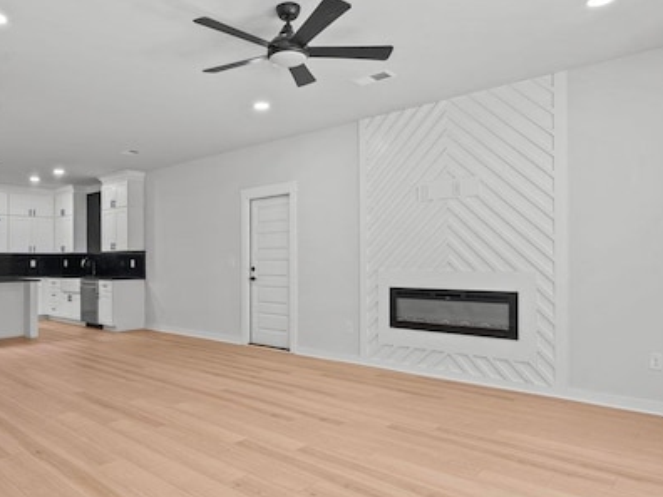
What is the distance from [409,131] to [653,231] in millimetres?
2321

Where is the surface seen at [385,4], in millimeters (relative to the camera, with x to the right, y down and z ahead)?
(316, -1517, 3214)

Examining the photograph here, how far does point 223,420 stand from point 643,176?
3741 mm

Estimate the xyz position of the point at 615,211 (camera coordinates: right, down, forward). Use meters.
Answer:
(2.24, -0.29, 4.40)

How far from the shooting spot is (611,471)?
9.89 ft

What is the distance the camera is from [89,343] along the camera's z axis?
263 inches

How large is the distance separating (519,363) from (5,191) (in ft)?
30.7

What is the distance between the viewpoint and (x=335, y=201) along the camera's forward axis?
19.7 ft

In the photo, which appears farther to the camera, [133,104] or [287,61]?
[133,104]

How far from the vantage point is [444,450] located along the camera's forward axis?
3.17 m

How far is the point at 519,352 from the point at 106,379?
3889 millimetres

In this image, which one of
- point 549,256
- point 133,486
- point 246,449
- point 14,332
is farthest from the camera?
point 14,332

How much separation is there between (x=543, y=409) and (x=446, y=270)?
1.54 metres

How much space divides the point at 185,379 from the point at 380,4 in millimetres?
3651

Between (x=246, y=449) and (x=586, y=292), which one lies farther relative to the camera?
(x=586, y=292)

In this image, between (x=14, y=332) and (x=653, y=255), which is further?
(x=14, y=332)

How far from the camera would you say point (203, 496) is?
7.79 feet

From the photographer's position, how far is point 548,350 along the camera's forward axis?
183 inches

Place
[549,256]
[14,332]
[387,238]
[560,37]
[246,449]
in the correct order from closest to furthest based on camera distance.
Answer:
[246,449] → [560,37] → [549,256] → [387,238] → [14,332]

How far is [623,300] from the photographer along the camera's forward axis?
14.3 ft

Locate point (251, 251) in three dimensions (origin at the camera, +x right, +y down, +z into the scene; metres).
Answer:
(-1.14, 0.05, 6.90)

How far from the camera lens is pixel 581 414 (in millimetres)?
4124

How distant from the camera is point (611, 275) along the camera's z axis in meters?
4.40
